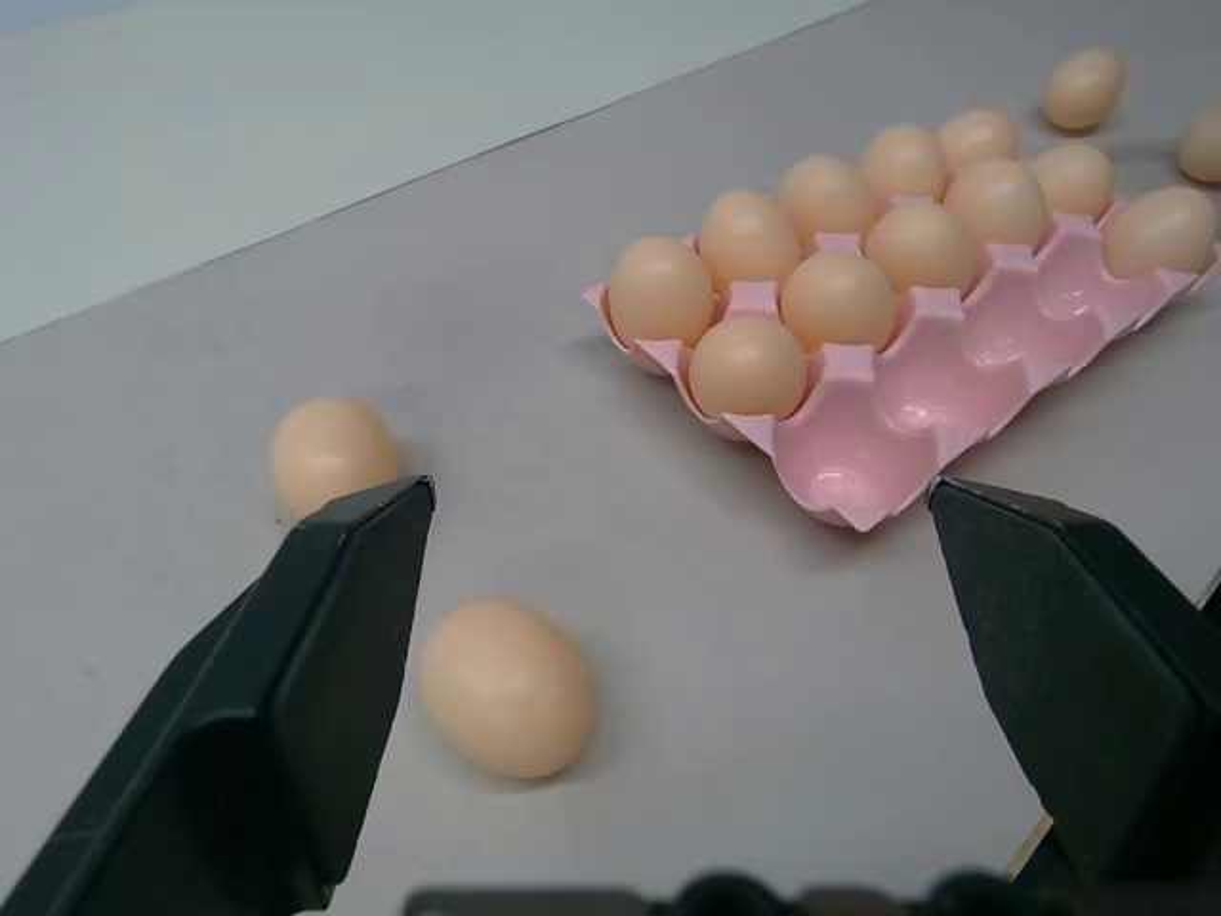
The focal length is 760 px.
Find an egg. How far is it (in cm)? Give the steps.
Location: (506, 682)
Opposite edges: (441, 622), (577, 758)
Apparent size = √((577 − 441)² + (758 − 622)²) = 192 px
Actual size ≈ 4.5 cm
Depth = focal length × actual size / apparent size = 760 × 4.5 / 192 = 17.8 cm
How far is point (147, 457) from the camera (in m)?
0.257
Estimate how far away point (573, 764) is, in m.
0.188
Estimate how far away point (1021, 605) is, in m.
0.082
